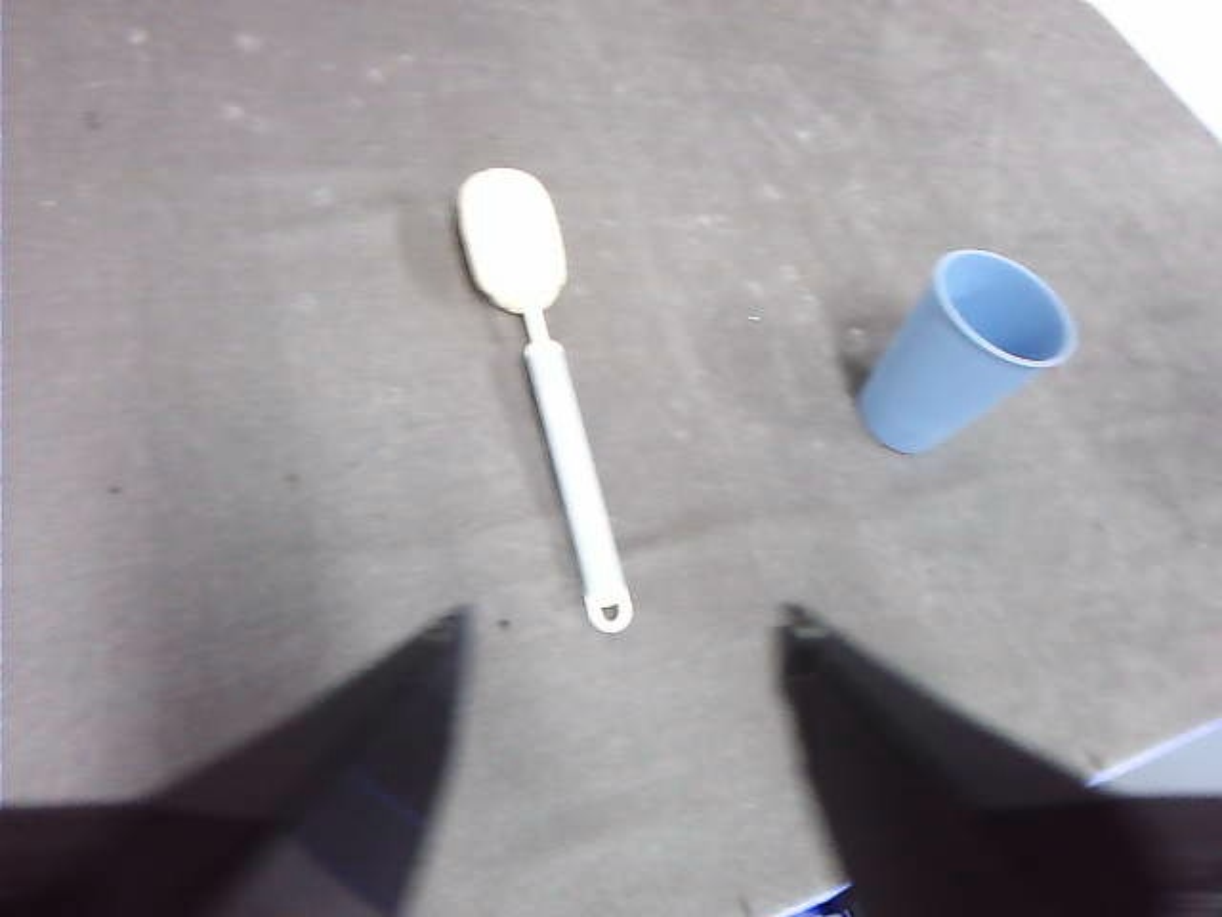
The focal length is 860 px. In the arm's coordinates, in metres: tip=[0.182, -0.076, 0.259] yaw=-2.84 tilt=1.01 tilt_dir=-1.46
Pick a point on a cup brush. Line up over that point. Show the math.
Cup brush: at (543, 379)
Spot straight below the gripper: (439, 914)
Offset right in the image ≈ 0.022 m
Offset up in the image ≈ 0.254 m
Image right, in the arm's axes = (cos(yaw), sin(yaw)) = (cos(-2.84), sin(-2.84)) = (-0.955, -0.297)
Image up, in the arm's axes = (-sin(yaw), cos(yaw)) = (0.297, -0.955)
Move = offset right × image right + offset up × image up = 0.022 × (-0.955, -0.297) + 0.254 × (0.297, -0.955) = (0.054, -0.249) m
New position = tip + move = (0.182, -0.076) + (0.054, -0.249) = (0.236, -0.325) m
Length of the move = √(0.054² + (-0.249)²) = 0.255 m
Lined up before the move (within 0.02 m)? 0.255 ≥ 0.02, so no
